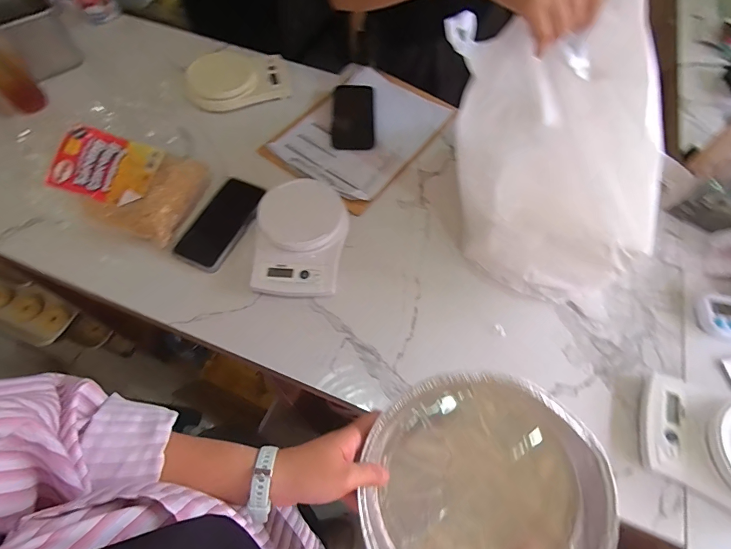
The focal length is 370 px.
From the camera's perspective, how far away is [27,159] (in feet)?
2.165

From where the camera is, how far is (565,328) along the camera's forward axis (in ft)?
1.735

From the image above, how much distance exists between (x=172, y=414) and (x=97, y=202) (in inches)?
15.10

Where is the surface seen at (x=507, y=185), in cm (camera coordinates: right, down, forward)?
(17.2, -10.7, 45.3)

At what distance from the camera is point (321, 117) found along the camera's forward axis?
704mm

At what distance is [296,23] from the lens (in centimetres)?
128.7

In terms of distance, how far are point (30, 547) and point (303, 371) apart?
13.45 inches

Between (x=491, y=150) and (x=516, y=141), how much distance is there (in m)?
0.028

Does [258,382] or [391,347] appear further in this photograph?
[258,382]

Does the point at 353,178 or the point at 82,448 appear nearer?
the point at 82,448

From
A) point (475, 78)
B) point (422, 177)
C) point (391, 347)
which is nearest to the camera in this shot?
point (475, 78)

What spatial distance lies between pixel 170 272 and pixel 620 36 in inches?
24.12

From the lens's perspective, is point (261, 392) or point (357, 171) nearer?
point (357, 171)

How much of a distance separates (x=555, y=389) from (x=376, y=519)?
28.4 centimetres

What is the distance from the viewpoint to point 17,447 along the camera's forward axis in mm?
199

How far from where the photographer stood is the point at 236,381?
1.034 m

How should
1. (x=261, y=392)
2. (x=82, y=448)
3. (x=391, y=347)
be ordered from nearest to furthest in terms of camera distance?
(x=82, y=448) → (x=391, y=347) → (x=261, y=392)

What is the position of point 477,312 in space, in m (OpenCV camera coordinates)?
(0.160, 0.054, 0.535)

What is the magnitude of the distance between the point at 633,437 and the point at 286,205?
559mm

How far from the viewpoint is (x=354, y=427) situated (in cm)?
36.7

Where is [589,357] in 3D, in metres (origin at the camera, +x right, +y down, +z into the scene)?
(0.305, 0.113, 0.509)

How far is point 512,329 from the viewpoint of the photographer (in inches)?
20.75

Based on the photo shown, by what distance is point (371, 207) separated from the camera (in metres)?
0.617
